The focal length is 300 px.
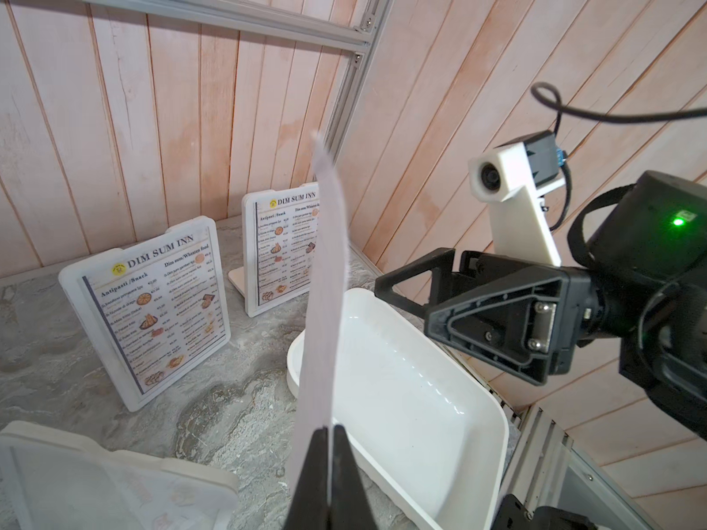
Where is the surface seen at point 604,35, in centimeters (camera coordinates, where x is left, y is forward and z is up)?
(-34.5, 45.1, 29.9)

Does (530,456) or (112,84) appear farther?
(530,456)

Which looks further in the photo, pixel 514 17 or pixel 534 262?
pixel 514 17

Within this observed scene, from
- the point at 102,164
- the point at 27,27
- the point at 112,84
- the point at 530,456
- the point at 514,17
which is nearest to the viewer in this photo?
the point at 27,27

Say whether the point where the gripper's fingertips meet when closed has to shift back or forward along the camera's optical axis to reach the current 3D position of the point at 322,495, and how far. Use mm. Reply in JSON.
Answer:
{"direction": "back", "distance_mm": 28}

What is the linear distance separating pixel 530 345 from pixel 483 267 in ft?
0.234

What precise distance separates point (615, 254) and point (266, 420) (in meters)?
0.442

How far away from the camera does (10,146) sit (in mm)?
345

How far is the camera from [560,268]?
18.8 cm

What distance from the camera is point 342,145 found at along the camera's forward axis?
0.750 metres

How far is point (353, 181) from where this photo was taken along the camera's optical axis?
0.775 m

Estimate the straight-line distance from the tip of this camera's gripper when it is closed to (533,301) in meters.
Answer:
0.149

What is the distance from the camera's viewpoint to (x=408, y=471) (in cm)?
46.7

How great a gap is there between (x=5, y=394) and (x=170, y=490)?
0.330m

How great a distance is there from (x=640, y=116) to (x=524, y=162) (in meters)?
0.391

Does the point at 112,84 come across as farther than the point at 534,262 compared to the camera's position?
Yes

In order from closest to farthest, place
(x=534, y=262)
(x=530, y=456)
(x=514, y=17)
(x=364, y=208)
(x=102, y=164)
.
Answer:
(x=534, y=262)
(x=102, y=164)
(x=514, y=17)
(x=530, y=456)
(x=364, y=208)

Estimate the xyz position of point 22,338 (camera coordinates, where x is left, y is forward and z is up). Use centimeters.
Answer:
(46.2, 37.3, -9.6)

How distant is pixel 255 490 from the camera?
0.376 m

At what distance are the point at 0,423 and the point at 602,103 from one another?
89.2 centimetres

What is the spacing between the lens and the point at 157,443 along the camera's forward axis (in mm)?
364

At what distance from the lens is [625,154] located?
47.7 cm

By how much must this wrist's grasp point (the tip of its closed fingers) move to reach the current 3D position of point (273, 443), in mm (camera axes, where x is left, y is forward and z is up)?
(110, 325, -191)

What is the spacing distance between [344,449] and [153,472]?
199 mm

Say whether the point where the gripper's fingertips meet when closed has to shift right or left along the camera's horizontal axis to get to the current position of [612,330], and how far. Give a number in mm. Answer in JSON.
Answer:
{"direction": "right", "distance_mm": 197}

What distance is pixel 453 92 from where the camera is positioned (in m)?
0.577

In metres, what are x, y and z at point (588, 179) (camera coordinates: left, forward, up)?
(-0.371, 0.510, 0.127)
